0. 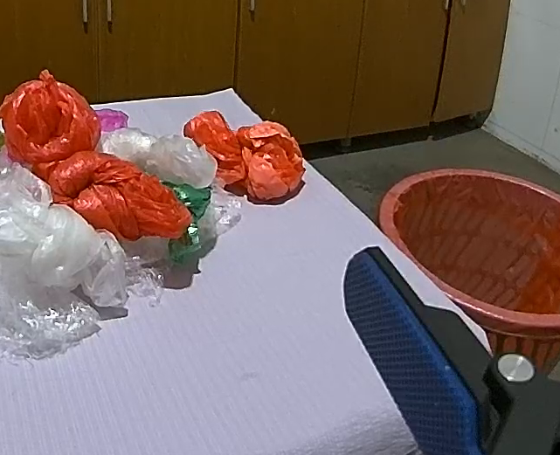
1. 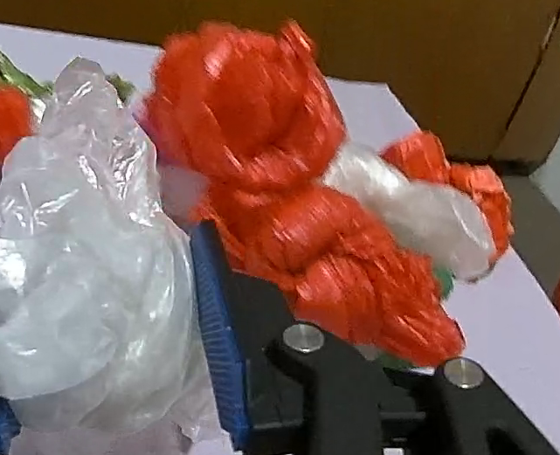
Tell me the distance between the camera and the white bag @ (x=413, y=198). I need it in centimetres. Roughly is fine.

26

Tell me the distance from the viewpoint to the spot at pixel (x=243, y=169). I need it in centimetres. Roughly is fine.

22

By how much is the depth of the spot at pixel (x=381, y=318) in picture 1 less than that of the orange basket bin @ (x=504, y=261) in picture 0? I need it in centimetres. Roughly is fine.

43

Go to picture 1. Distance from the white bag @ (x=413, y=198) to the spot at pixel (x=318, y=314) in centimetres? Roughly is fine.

8

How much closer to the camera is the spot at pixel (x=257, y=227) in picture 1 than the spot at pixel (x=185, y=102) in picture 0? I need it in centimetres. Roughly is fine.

49

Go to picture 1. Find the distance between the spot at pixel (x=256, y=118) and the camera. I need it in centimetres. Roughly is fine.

21

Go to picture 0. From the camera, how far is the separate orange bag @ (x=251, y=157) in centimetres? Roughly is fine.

51

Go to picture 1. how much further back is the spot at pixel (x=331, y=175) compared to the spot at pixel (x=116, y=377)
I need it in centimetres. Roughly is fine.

18

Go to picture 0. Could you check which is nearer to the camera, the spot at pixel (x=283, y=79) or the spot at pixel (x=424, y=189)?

spot at pixel (x=424, y=189)

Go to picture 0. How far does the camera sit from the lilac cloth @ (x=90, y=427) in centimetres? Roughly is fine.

28

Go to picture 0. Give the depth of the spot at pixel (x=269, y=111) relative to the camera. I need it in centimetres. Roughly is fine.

151

